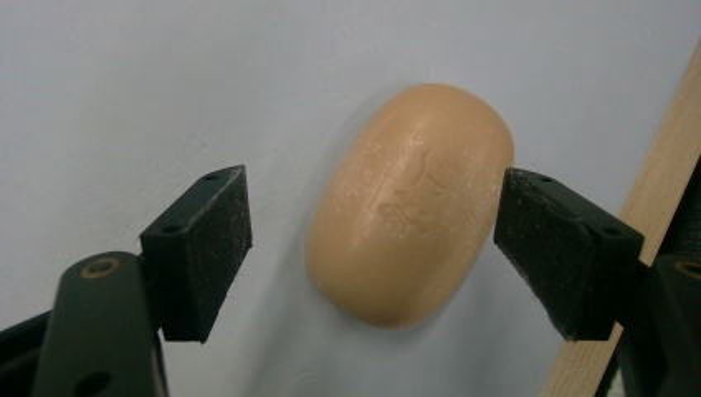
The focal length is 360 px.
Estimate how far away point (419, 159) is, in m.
0.124
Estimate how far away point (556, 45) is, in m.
0.156
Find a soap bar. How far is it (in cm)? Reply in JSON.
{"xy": [409, 202], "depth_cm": 12.2}
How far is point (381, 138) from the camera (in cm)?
12.9
